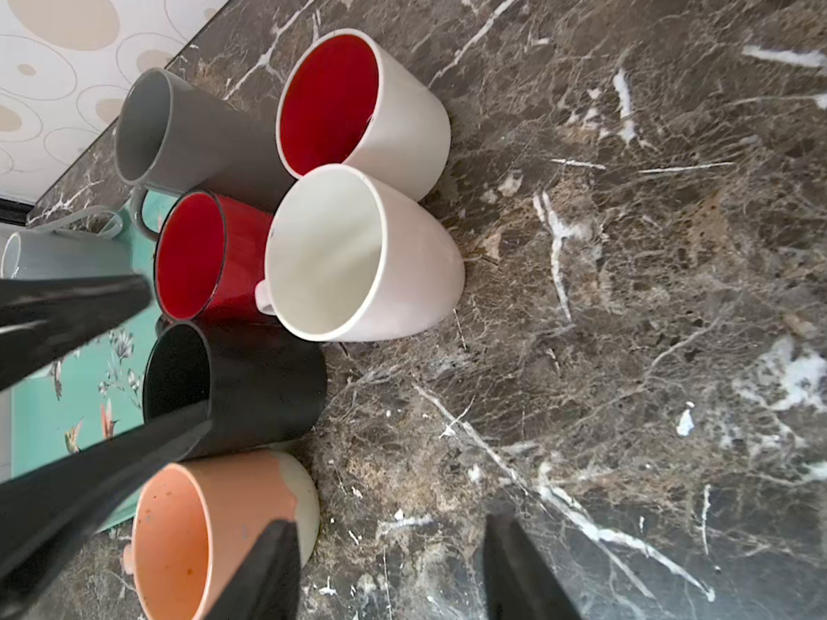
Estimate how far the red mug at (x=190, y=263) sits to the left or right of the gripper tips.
left by 153mm
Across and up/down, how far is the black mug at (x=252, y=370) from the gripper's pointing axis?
left by 85mm; down by 101mm
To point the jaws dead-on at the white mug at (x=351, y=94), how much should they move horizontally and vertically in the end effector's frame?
left by 23mm; up by 41mm
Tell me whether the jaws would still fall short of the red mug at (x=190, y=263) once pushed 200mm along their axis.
yes
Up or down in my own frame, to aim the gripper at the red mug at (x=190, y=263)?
down
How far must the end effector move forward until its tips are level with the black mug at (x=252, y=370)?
around 181mm
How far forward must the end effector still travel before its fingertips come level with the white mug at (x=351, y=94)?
around 272mm
